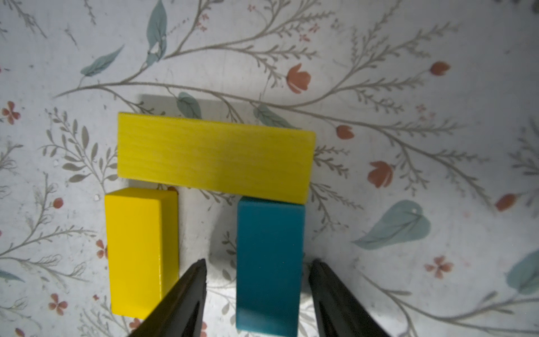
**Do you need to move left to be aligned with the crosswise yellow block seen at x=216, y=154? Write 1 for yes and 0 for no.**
1

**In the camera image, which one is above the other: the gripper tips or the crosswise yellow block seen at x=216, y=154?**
The crosswise yellow block seen at x=216, y=154.

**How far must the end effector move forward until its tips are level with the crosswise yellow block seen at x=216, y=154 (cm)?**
1.3 cm.

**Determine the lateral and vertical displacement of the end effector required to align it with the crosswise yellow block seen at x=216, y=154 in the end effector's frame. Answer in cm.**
Left by 2.1 cm, then up by 5.5 cm.

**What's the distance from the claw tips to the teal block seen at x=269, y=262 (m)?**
0.016 m.

